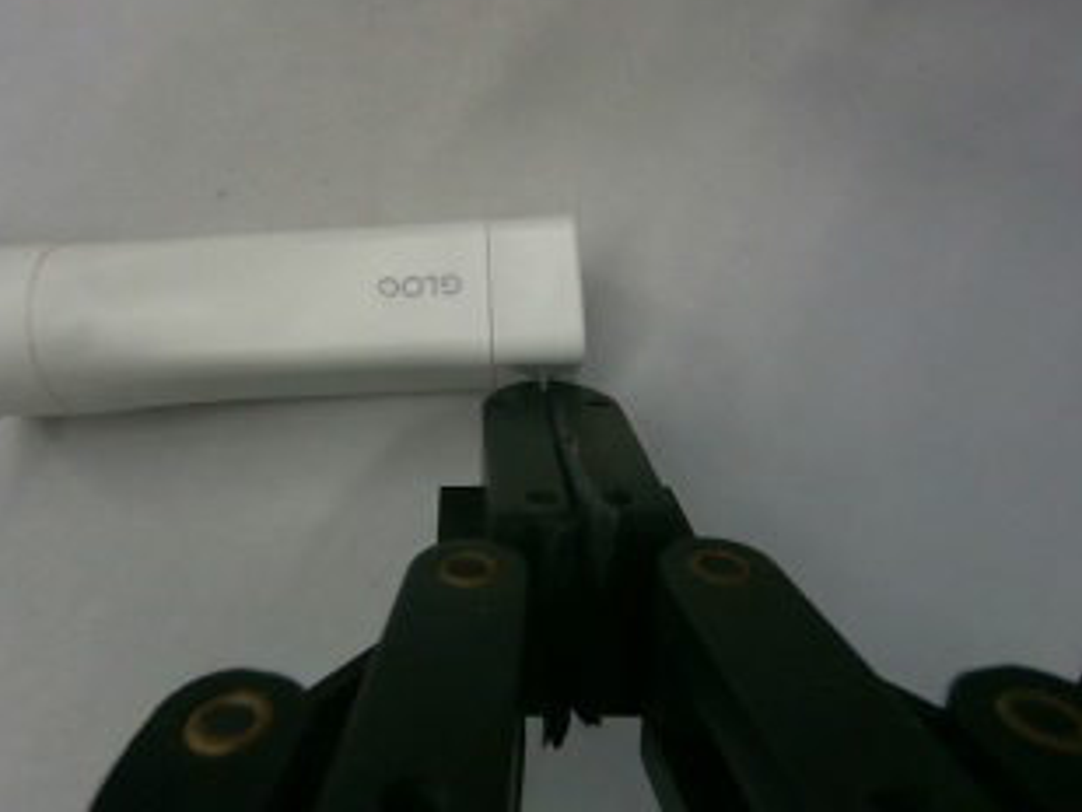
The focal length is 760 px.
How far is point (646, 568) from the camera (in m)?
0.073
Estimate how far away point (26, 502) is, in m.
0.118
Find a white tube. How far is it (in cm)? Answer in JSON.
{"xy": [250, 323], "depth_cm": 9.8}
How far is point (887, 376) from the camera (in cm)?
11.0
